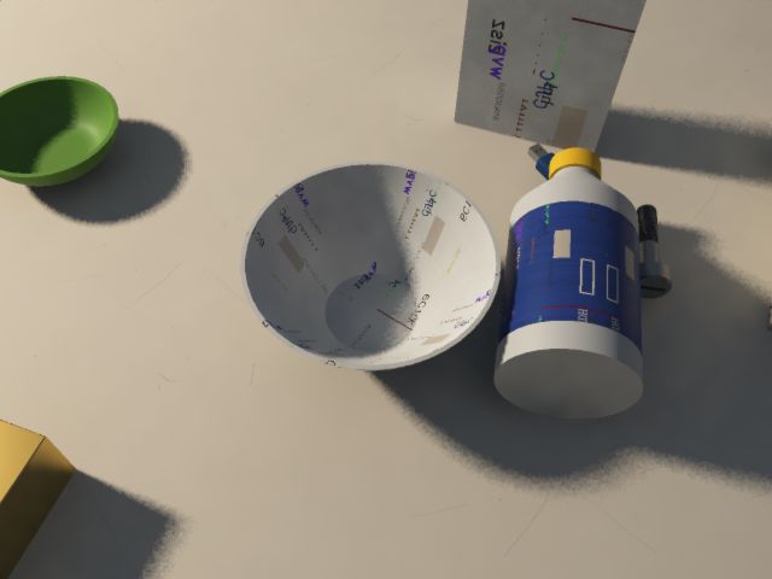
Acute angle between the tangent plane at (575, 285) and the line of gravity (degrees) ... 83
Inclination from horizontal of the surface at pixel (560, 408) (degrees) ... 90
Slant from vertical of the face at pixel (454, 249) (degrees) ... 36
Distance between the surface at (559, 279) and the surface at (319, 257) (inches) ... 5.4
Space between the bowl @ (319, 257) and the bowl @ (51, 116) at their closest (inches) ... 5.3
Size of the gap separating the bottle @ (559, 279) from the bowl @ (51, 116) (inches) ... 9.9
